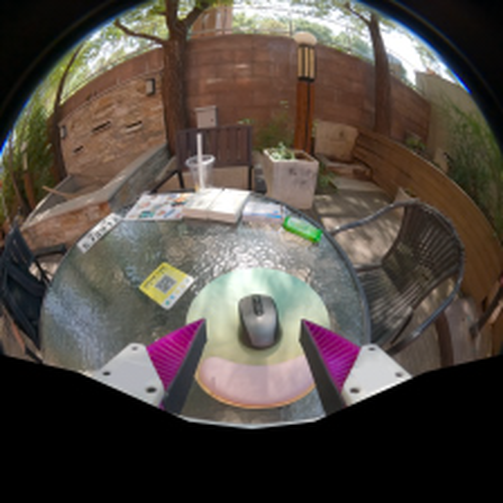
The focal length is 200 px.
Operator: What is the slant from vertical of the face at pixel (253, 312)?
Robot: 76 deg.
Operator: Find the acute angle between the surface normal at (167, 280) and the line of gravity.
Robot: 0 deg.
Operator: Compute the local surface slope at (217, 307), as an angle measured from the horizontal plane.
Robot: 2 deg.
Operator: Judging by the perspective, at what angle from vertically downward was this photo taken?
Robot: 46 deg.
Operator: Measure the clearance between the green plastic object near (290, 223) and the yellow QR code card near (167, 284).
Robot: 23.7 cm.
